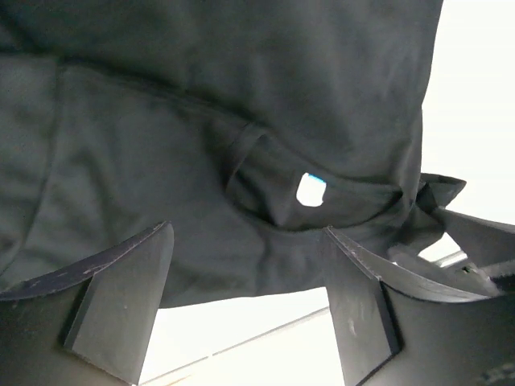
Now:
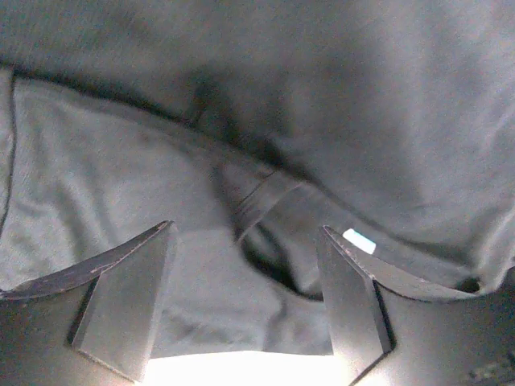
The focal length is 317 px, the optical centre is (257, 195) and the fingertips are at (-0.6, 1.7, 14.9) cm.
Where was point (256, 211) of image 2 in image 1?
[236, 160]
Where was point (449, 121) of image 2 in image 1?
[357, 79]
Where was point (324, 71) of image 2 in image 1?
[273, 46]
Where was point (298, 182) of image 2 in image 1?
[264, 133]
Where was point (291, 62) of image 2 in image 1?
[251, 41]
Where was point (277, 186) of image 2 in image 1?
[249, 137]
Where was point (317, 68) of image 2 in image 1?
[268, 45]
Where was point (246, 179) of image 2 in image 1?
[227, 133]
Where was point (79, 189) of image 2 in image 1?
[103, 152]
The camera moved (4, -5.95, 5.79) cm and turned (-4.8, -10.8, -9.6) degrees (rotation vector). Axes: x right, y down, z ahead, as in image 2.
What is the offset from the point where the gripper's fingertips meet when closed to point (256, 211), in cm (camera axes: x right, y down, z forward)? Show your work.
Same point in image 1: (236, 160)
Lens distortion: small
Without the rotation = (236, 160) rotated by (4.8, 10.8, 9.6) degrees = (304, 134)
Disparity in y = 134 - 211 = -77 px
Pixels from centre = 134 - 195 = -61 px
Depth = (focal length * move down - pixels from centre * move ahead) / disparity = (317 * (-5.95) - (-61) * 5.79) / (-77) = (-1886.15 - (-353.19)) / (-77) = -1532.96 / (-77) = 19.9 cm
Right of the camera = (x - centre x) * depth / focal length = (256 - 257) * 19.9 / 317 = -0.1 cm
Down from the camera = (y - centre y) * depth / focal length = (211 - 195) * 19.9 / 317 = 1.0 cm
From the fingertips = (right, down, depth) - fingertips = (-0.1, 1.0, 19.9) - (-0.6, 1.7, 14.9) = (0.5, -0.7, 5.0) cm
Would closing now pinch that exact spot? no
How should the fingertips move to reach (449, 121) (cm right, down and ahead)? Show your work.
Same point in image 1: (357, 79)
Lens distortion: small
Without the rotation = (357, 79) rotated by (4.8, 10.8, 9.6) degrees = (456, 62)
Disparity in y = 62 - 121 = -59 px
Pixels from centre = 62 - 195 = -133 px
Depth = (focal length * move down - pixels from centre * move ahead) / disparity = (317 * (-5.95) - (-133) * 5.79) / (-59) = (-1886.15 - (-770.07)) / (-59) = -1116.08 / (-59) = 18.9 cm
Right of the camera: about 11.5 cm
Down from the camera: about -4.6 cm
From the fingertips = (right, down, depth) - fingertips = (11.5, -4.6, 18.9) - (-0.6, 1.7, 14.9) = (12.1, -6.3, 4.0) cm
Would closing now pinch that exact spot? no
